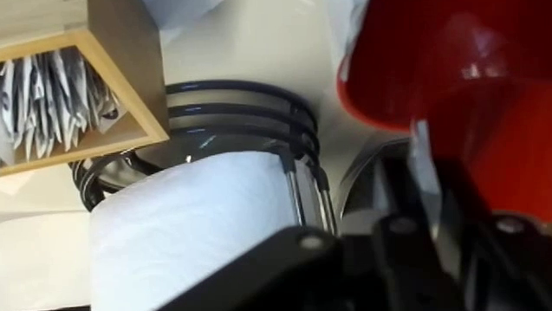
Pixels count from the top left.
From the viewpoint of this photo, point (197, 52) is thirty-four centimetres away.
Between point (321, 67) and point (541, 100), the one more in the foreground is point (541, 100).
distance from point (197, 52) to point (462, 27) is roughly eighteen centimetres
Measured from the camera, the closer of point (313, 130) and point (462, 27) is point (462, 27).
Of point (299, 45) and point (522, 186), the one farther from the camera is point (299, 45).
